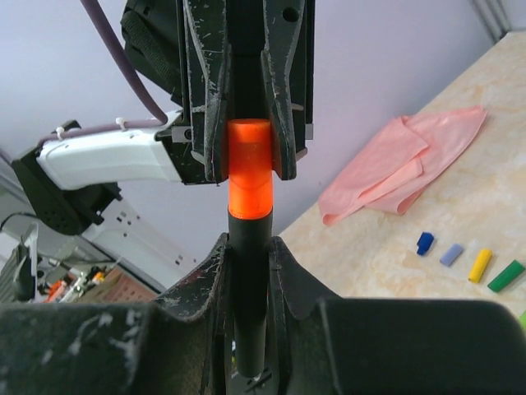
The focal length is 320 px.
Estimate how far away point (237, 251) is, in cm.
11.8
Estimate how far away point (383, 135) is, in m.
0.732
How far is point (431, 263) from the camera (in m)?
0.427
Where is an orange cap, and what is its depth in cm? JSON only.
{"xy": [249, 135], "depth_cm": 10.3}
